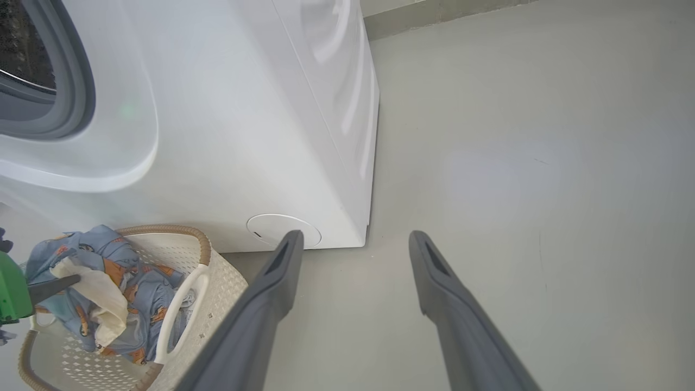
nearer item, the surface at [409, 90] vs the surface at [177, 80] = surface at [177, 80]
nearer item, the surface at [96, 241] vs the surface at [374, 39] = surface at [96, 241]
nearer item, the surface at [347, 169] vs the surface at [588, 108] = surface at [347, 169]
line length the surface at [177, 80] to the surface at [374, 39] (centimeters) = 79.2
